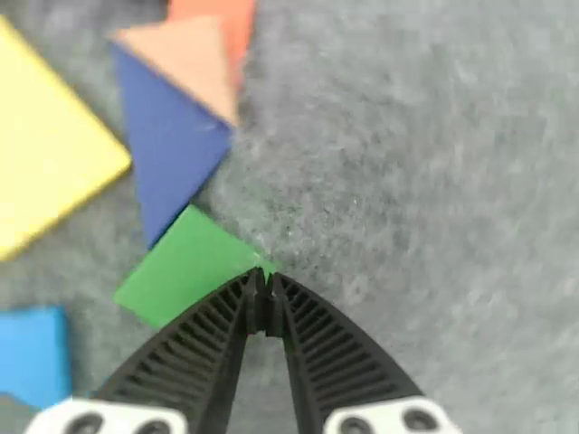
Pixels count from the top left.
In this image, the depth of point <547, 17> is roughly 17.9cm.
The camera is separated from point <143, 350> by 9.1cm.
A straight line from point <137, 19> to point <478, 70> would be 13.2cm long.
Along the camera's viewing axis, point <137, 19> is 13.6cm out.
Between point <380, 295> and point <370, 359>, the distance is 6.8cm.
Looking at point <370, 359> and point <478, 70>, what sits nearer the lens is point <370, 359>.
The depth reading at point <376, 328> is 15.4cm.
